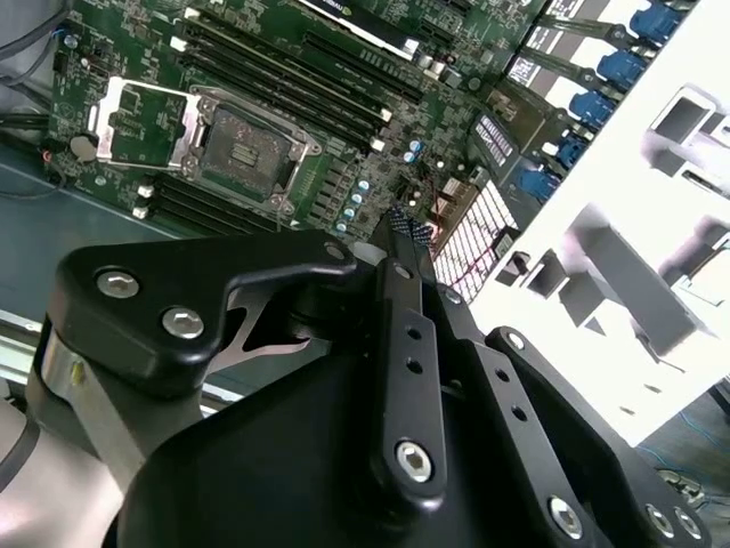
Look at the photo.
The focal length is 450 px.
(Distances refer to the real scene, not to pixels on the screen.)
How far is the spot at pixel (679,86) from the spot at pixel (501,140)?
Roughly 10.0 cm
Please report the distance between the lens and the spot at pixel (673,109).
Roughly 31.3 cm
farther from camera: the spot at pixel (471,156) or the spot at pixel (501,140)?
The spot at pixel (471,156)
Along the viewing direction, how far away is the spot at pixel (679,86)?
Roughly 17.3 cm
